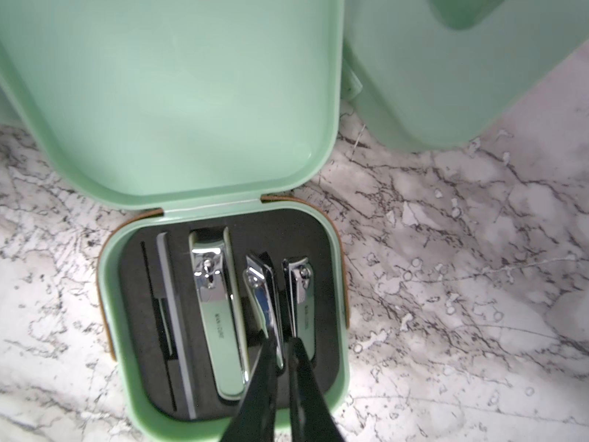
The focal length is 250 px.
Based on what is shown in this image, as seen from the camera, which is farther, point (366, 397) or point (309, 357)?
point (366, 397)

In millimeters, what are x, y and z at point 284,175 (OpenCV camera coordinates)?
(-4, -17, 98)

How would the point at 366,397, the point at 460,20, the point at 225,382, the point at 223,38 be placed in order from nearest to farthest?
the point at 223,38 < the point at 460,20 < the point at 225,382 < the point at 366,397

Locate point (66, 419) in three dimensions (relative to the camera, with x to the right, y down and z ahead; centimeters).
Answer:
(-12.6, 10.2, 13.3)

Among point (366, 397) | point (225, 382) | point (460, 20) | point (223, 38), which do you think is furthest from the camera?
point (366, 397)

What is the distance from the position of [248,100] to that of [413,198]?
0.097 metres

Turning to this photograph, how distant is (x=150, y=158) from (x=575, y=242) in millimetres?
224

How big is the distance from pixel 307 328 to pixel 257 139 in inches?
3.36

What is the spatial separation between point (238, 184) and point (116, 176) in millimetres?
46

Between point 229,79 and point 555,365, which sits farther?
point 555,365

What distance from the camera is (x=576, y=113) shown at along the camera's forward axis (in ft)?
0.451

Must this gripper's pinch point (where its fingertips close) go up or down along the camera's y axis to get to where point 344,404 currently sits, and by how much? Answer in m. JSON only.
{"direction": "down", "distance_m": 0.052}

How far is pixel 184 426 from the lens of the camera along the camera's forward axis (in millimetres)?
123

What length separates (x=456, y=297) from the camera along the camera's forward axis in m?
0.146

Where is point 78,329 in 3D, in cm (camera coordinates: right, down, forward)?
(-11.4, 5.3, 12.7)

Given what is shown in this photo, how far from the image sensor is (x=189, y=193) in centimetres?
9.7

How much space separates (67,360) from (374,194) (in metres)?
0.183

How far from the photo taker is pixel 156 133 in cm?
8.5

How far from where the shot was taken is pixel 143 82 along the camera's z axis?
0.251ft

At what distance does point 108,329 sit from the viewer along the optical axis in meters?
0.110

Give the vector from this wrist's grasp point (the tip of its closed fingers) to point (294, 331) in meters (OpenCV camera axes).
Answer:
(0.003, 0.001, 0.024)

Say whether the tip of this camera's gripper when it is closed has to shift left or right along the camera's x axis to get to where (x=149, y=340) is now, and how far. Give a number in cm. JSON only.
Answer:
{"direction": "left", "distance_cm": 6.7}

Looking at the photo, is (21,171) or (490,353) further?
(490,353)

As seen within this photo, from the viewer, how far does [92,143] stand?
84 mm

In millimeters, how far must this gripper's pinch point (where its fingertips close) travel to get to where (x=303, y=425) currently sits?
34

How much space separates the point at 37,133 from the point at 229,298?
0.301 ft

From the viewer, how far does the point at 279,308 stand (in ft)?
0.393
